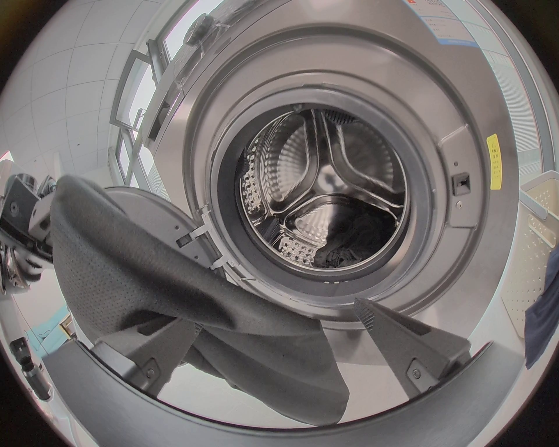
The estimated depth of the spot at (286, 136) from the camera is 44 cm.
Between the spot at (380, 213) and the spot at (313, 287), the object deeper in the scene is the spot at (380, 213).
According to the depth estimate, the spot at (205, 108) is 18 cm from the camera.
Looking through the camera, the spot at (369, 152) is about 35 cm away.
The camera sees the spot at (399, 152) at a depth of 11 cm.
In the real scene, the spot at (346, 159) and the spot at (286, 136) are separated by 20 cm, point to point.
